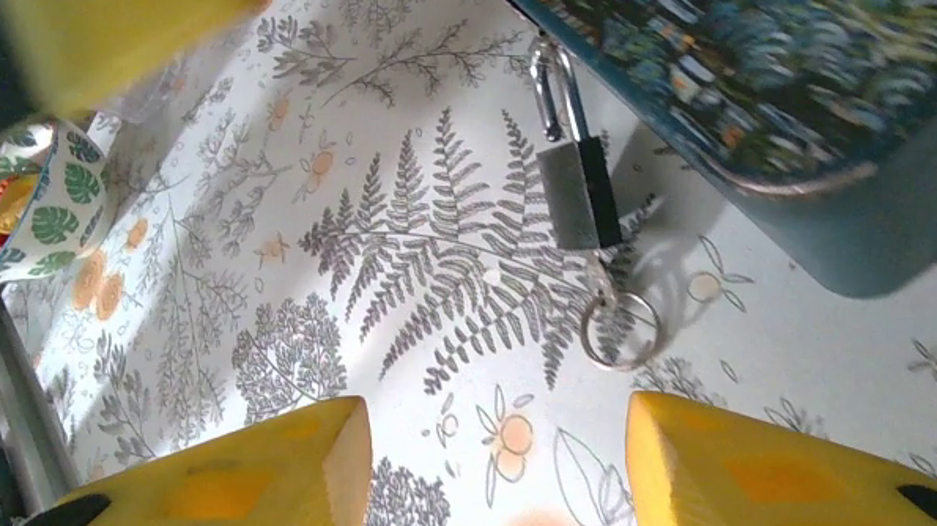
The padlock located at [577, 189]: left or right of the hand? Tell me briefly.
Right for the padlock located at [577, 189].
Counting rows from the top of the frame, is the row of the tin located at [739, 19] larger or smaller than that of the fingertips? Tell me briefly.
The row number is smaller for the tin located at [739, 19].
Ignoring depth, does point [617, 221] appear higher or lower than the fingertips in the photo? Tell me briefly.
Point [617, 221] is higher in the photo.
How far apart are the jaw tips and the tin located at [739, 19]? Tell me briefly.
3 inches.
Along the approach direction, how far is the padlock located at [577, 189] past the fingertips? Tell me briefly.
3 inches.
